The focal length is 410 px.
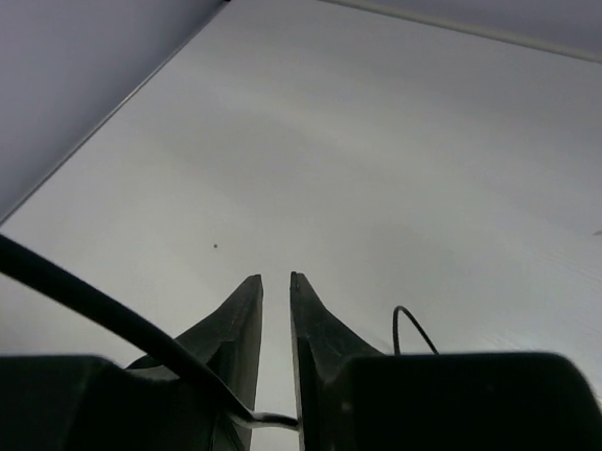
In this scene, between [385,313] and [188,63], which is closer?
[385,313]

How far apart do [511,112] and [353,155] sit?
170 millimetres

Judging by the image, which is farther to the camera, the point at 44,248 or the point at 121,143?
the point at 121,143

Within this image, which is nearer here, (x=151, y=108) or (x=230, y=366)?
(x=230, y=366)

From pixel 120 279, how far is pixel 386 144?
347mm

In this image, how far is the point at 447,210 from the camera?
40.6 cm

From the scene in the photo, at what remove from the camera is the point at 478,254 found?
37.7 centimetres

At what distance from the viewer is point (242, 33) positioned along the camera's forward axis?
25.81 inches

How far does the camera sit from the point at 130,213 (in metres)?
0.534

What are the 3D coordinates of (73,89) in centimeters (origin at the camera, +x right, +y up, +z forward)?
(-36.9, 22.1, 65.7)

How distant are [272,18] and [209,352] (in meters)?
0.674

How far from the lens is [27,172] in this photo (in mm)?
665

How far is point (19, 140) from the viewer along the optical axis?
24.98 inches

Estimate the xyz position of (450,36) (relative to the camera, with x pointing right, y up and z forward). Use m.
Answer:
(0.187, 0.237, 0.519)

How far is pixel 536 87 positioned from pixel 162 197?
1.488 feet

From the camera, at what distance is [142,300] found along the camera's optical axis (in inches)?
18.14

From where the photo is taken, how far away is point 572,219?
367 mm
